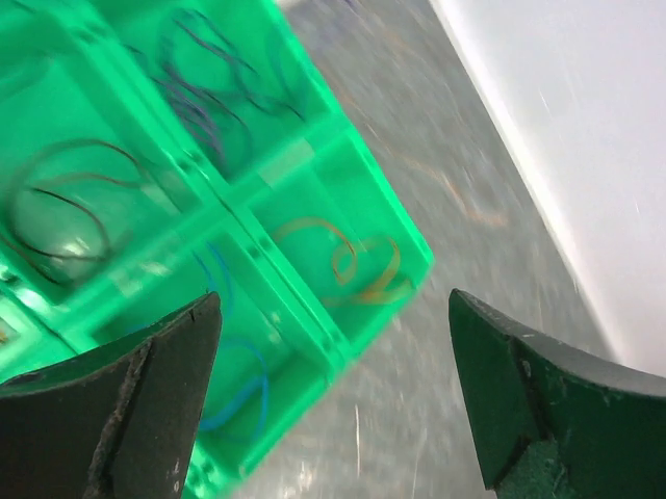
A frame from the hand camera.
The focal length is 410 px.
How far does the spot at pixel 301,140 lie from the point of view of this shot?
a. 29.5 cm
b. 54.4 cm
a
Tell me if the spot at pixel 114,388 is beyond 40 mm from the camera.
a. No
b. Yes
b
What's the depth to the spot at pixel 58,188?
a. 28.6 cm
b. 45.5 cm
a
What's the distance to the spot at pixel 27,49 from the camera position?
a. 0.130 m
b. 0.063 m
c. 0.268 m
c
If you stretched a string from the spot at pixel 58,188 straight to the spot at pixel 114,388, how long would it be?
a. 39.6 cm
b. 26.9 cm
b
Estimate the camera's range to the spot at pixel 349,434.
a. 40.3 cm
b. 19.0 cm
a
